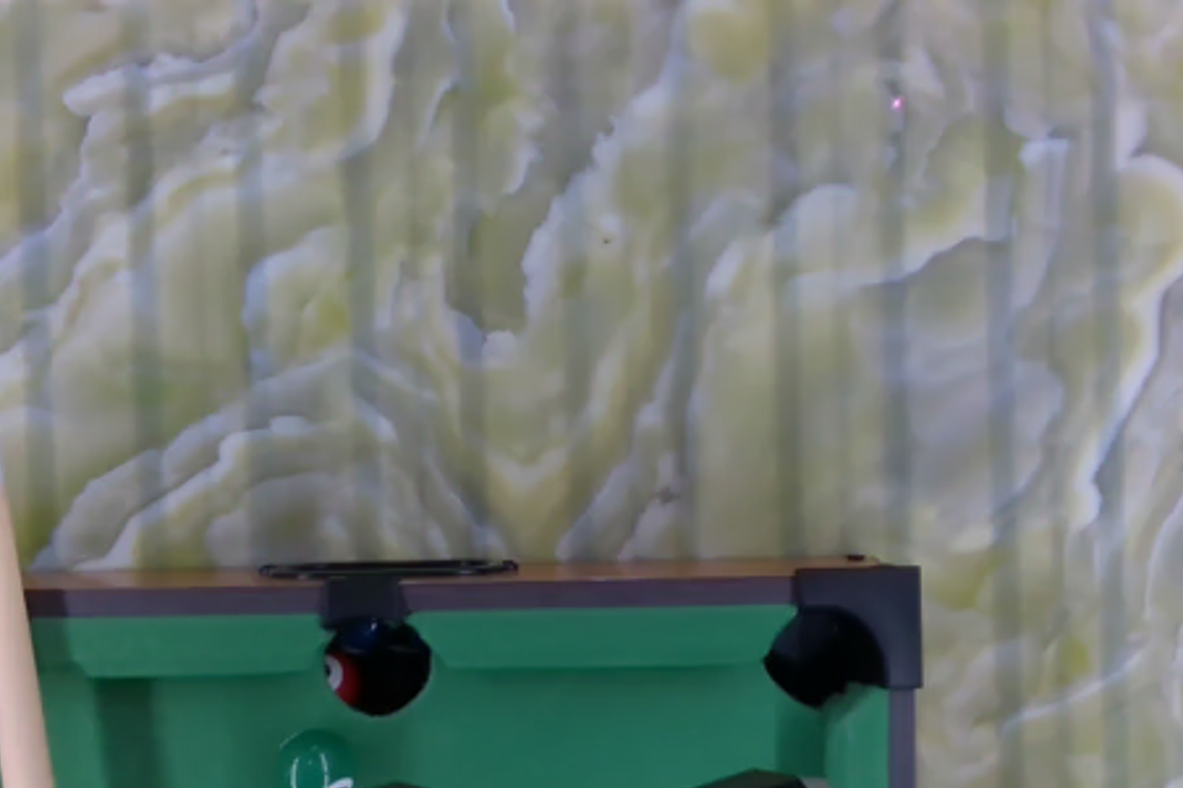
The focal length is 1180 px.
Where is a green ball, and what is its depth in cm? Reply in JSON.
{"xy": [317, 757], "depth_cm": 37.1}
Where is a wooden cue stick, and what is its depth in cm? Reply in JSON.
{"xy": [9, 645], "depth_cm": 36.0}
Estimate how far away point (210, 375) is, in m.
0.444
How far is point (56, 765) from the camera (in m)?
0.388
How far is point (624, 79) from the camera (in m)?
0.444
